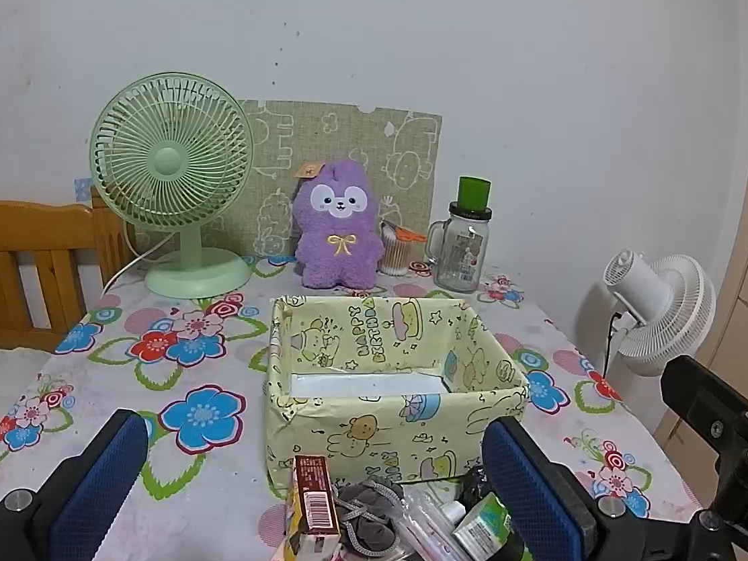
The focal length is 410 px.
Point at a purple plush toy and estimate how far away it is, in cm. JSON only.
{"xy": [340, 236], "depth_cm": 62.6}
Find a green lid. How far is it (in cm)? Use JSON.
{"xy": [474, 193], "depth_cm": 59.6}
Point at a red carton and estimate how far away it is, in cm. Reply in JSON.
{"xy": [312, 502], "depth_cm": 22.8}
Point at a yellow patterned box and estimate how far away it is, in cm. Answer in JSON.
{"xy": [392, 398], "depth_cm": 26.3}
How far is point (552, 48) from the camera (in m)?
0.604
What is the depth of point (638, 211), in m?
0.754
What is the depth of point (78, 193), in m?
0.686
